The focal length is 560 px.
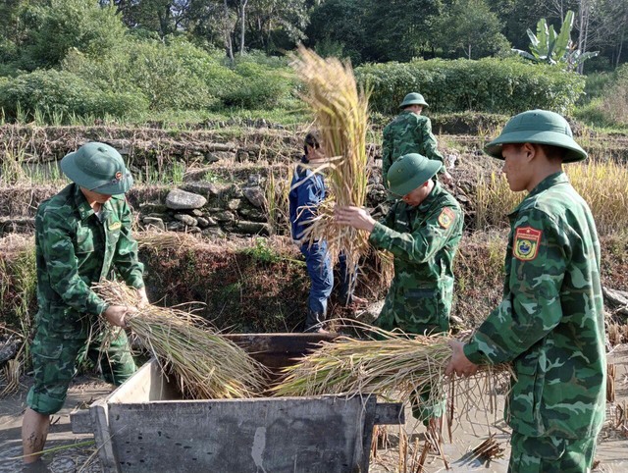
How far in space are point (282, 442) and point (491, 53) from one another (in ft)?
86.2

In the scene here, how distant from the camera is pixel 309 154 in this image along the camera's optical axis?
11.8 ft

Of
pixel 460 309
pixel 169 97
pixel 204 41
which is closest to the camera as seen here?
pixel 460 309

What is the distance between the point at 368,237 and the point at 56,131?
701 centimetres

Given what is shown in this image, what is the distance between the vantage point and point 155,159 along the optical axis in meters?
7.62

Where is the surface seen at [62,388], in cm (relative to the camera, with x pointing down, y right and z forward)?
(82, -136, 301)

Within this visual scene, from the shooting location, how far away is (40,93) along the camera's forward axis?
35.0ft

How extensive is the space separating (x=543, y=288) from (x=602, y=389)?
484 mm

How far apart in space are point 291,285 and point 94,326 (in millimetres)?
2012

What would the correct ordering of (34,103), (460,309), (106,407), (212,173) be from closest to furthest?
(106,407) < (460,309) < (212,173) < (34,103)

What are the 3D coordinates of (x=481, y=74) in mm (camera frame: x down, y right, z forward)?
(-4174, 4300, 14312)

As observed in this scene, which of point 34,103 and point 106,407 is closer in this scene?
point 106,407

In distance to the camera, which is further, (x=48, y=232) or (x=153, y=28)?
(x=153, y=28)

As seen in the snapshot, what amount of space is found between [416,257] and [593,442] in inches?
43.9

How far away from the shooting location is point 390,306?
3.20 m

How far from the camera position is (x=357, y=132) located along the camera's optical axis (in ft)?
10.3

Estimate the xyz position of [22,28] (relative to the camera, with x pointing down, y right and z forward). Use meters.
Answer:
(-7.71, -10.85, 20.69)

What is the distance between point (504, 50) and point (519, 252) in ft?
82.9

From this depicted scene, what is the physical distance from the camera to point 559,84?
14.4 metres

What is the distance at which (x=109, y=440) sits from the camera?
7.37 ft

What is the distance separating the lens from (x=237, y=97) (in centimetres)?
1435

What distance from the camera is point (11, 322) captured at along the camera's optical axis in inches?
182
